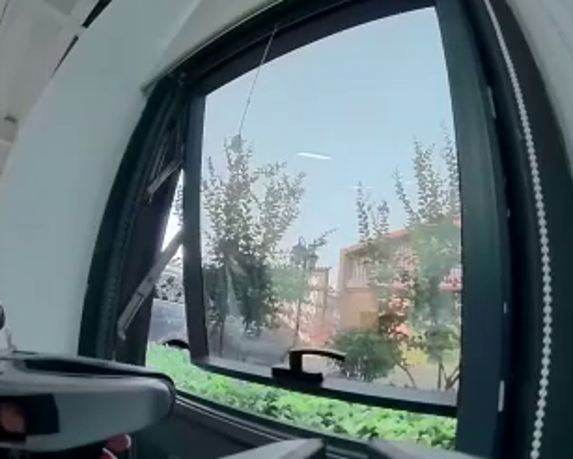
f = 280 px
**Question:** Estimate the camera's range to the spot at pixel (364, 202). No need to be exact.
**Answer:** The camera is 49 centimeters from the spot at pixel (364, 202).

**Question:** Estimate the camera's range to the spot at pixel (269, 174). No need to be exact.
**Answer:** The camera is 64 centimeters from the spot at pixel (269, 174).

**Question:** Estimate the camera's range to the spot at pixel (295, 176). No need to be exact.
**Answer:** The camera is 59 centimeters from the spot at pixel (295, 176).

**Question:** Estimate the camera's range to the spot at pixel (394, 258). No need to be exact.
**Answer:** The camera is 44 centimeters from the spot at pixel (394, 258).

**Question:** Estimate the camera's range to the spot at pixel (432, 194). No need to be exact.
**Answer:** The camera is 42 centimeters from the spot at pixel (432, 194).

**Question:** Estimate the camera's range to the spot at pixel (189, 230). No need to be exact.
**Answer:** The camera is 75 centimeters from the spot at pixel (189, 230).

